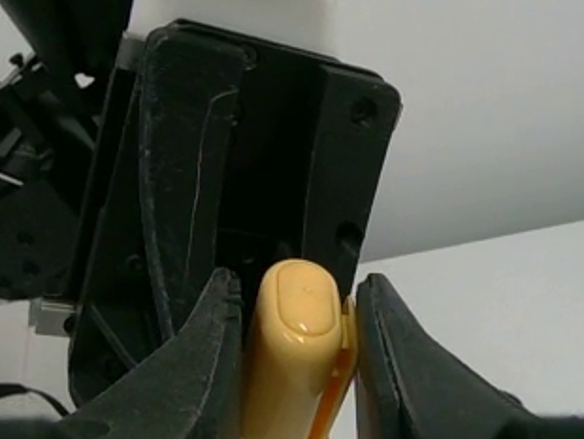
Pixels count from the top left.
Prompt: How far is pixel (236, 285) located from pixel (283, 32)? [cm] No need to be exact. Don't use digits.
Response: Seven centimetres.

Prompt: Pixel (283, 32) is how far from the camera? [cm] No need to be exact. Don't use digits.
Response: Eighteen centimetres.

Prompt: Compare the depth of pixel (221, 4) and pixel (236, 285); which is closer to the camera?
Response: Pixel (236, 285).

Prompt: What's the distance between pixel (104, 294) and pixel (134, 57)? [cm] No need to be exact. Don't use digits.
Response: Six centimetres.

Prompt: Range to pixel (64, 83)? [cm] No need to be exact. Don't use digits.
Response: Twenty-six centimetres.

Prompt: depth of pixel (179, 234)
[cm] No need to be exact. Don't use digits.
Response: Sixteen centimetres.

